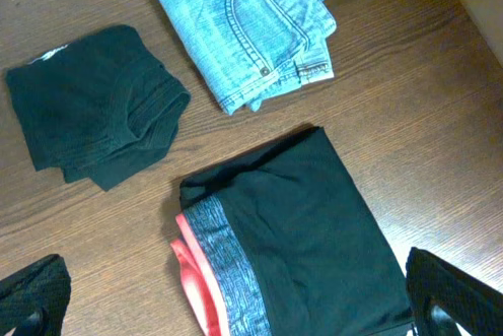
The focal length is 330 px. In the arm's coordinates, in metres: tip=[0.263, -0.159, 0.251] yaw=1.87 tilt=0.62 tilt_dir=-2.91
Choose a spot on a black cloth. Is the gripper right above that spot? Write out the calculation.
Black cloth: pixel (99, 101)
Where the gripper would land: (212, 234)
Gap right in the picture ≈ -0.118 m
Gap up in the picture ≈ 0.132 m
Picture right, in the arm's axes = (cos(yaw), sin(yaw)) = (cos(1.87), sin(1.87)) = (-0.295, 0.956)
Picture up, in the arm's axes = (-sin(yaw), cos(yaw)) = (-0.956, -0.295)
Move = gap right * picture right + gap up * picture up = -0.118 * (-0.295, 0.956) + 0.132 * (-0.956, -0.295) = (-0.091, -0.152) m
Goal = tip + move = (0.263, -0.159) + (-0.091, -0.152) = (0.172, -0.311) m
Distance to move = sqrt((-0.091)^2 + (-0.152)^2) = 0.177 m
Lined up (within 0.02 m)? 0.177 >= 0.02, so no
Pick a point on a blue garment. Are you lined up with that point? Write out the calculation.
Blue garment: pixel (253, 20)
Where the gripper would land: (212, 234)
Gap right in the picture ≈ 0.038 m
Gap up in the picture ≈ 0.222 m
Picture right, in the arm's axes = (cos(yaw), sin(yaw)) = (cos(1.87), sin(1.87)) = (-0.295, 0.956)
Picture up, in the arm's axes = (-sin(yaw), cos(yaw)) = (-0.956, -0.295)
Move = gap right * picture right + gap up * picture up = 0.038 * (-0.295, 0.956) + 0.222 * (-0.956, -0.295) = (-0.223, -0.029) m
Goal = tip + move = (0.263, -0.159) + (-0.223, -0.029) = (0.040, -0.188) m
Distance to move = sqrt((-0.223)^2 + (-0.029)^2) = 0.225 m
Lined up (within 0.02 m)? 0.225 >= 0.02, so no
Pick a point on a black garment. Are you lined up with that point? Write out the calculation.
Black garment: pixel (300, 218)
Where the gripper would land: (212, 234)
Gap right in the picture ≈ 0.089 m
Gap up in the picture ≈ 0.015 m
Picture right, in the arm's axes = (cos(yaw), sin(yaw)) = (cos(1.87), sin(1.87)) = (-0.295, 0.956)
Picture up, in the arm's axes = (-sin(yaw), cos(yaw)) = (-0.956, -0.295)
Move = gap right * picture right + gap up * picture up = 0.089 * (-0.295, 0.956) + 0.015 * (-0.956, -0.295) = (-0.041, 0.081) m
Goal = tip + move = (0.263, -0.159) + (-0.041, 0.081) = (0.222, -0.078) m
Distance to move = sqrt((-0.041)^2 + 0.081^2) = 0.091 m
Lined up (within 0.02 m)? 0.091 >= 0.02, so no
